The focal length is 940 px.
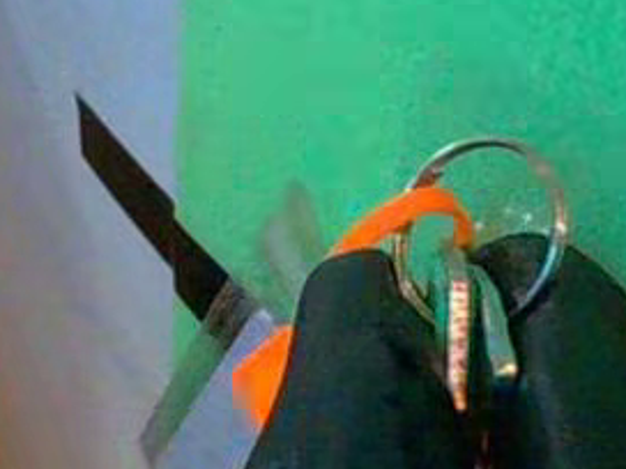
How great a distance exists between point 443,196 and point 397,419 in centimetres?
4.5

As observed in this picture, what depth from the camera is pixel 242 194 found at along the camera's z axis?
0.164 m

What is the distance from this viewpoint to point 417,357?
7.6 centimetres

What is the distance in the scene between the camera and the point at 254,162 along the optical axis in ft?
0.519

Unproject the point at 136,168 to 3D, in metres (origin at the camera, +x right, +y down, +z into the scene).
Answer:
(-0.040, -0.015, 0.216)

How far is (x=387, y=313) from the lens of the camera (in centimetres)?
8.1

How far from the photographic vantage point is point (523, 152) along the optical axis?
96mm

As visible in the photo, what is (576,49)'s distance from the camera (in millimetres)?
91

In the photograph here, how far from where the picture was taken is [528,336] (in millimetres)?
82

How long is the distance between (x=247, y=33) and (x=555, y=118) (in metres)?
0.070

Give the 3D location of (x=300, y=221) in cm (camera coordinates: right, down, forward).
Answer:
(-0.2, -0.2, 14.8)

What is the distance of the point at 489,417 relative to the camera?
0.258ft

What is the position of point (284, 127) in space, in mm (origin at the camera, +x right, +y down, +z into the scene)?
(-4, -17, 146)

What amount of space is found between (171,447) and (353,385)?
0.163 metres

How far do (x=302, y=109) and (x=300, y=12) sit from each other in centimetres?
1.4

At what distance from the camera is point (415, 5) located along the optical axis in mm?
111

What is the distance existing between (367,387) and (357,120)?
64 mm

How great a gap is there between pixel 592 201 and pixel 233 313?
0.100 metres
